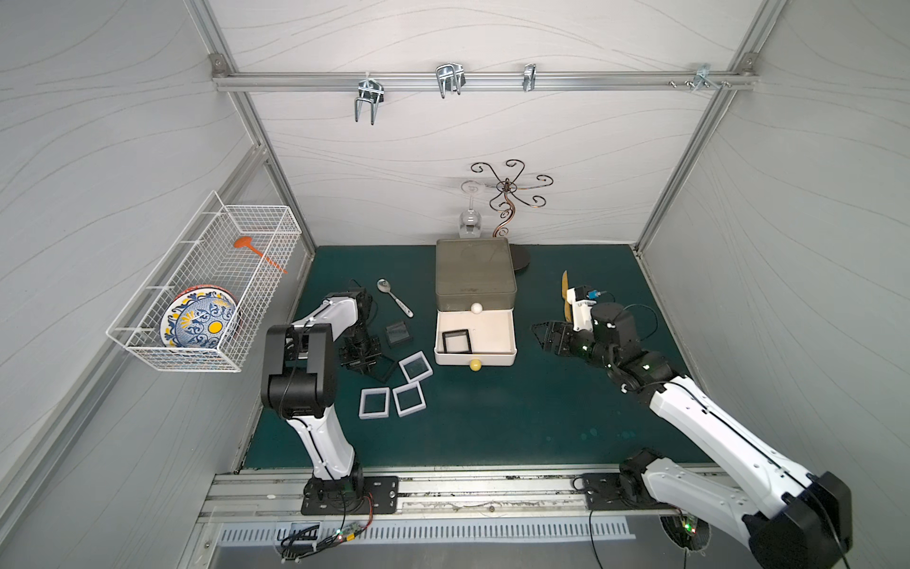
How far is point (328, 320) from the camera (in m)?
0.585
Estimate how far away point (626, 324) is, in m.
0.577
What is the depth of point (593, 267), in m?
1.190
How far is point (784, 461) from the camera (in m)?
0.433
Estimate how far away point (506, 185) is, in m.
0.939
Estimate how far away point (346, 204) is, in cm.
112.4
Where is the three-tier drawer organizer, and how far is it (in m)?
(476, 291), 0.853 m
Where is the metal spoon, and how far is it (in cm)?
(382, 284), 111.0 cm
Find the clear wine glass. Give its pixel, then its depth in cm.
(469, 220), 97.1 cm
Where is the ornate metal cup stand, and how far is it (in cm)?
(502, 202), 87.2 cm
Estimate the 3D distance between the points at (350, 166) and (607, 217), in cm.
84.6
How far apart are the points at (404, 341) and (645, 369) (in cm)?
63.9
